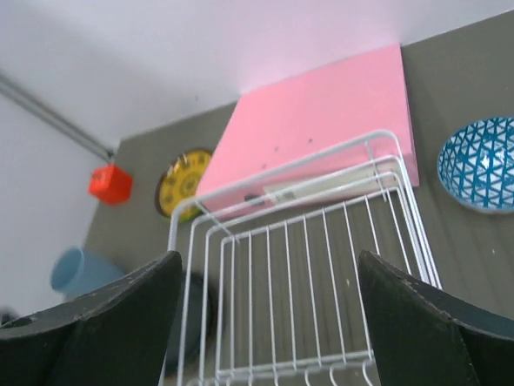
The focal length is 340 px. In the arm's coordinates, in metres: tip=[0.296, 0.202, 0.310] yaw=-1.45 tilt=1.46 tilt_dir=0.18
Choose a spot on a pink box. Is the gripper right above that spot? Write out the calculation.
Pink box: pixel (302, 115)
Going straight down, the gripper lands at: (391, 360)
Offset right in the picture ~ -0.066 m
Offset up in the picture ~ 0.356 m
Picture right, in the arm's axes = (cos(yaw), sin(yaw)) = (cos(-1.45), sin(-1.45)) = (0.121, -0.993)
Picture up, in the arm's axes = (-sin(yaw), cos(yaw)) = (0.993, 0.121)
Move = offset right * picture right + offset up * picture up = -0.066 * (0.121, -0.993) + 0.356 * (0.993, 0.121) = (0.346, 0.109) m
Target = tip + move = (0.296, 0.202) + (0.346, 0.109) = (0.642, 0.311) m
Length of the move = sqrt(0.346**2 + 0.109**2) = 0.363 m
Lined up (within 0.02 m)? 0.363 >= 0.02, so no
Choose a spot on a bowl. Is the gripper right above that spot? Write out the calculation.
Bowl: pixel (497, 163)
Going straight down, the gripper lands at: (391, 360)
Offset right in the picture ~ 0.163 m
Offset up in the picture ~ 0.198 m
Picture right, in the arm's axes = (cos(yaw), sin(yaw)) = (cos(-1.45), sin(-1.45)) = (0.121, -0.993)
Picture up, in the arm's axes = (-sin(yaw), cos(yaw)) = (0.993, 0.121)
Move = offset right * picture right + offset up * picture up = 0.163 * (0.121, -0.993) + 0.198 * (0.993, 0.121) = (0.216, -0.138) m
Target = tip + move = (0.296, 0.202) + (0.216, -0.138) = (0.512, 0.064) m
Length of the move = sqrt(0.216**2 + (-0.138)**2) = 0.256 m
Lined up (within 0.02 m)? 0.256 >= 0.02, so no
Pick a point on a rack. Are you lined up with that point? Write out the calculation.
Rack: pixel (289, 353)
Going straight down, the gripper lands at: (391, 360)
Offset right in the picture ~ -0.124 m
Offset up in the picture ~ 0.017 m
Picture right, in the arm's axes = (cos(yaw), sin(yaw)) = (cos(-1.45), sin(-1.45)) = (0.121, -0.993)
Picture up, in the arm's axes = (-sin(yaw), cos(yaw)) = (0.993, 0.121)
Move = offset right * picture right + offset up * picture up = -0.124 * (0.121, -0.993) + 0.017 * (0.993, 0.121) = (0.002, 0.125) m
Target = tip + move = (0.296, 0.202) + (0.002, 0.125) = (0.298, 0.327) m
Length of the move = sqrt(0.002**2 + 0.125**2) = 0.125 m
Lined up (within 0.02 m)? 0.125 >= 0.02, so no
